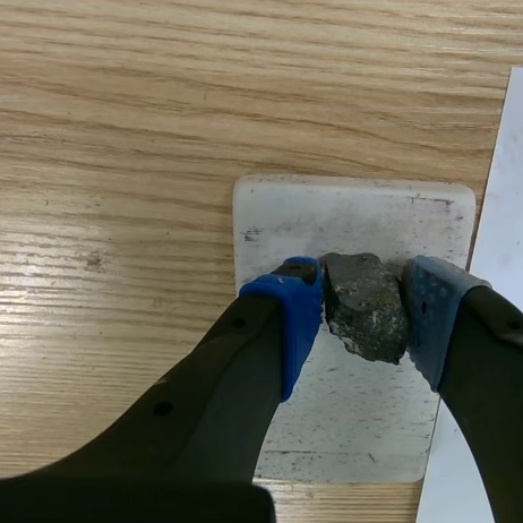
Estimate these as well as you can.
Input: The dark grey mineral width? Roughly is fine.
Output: 2 centimeters
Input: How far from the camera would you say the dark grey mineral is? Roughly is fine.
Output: 12 centimeters
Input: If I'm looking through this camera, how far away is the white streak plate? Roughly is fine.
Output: 11 centimeters
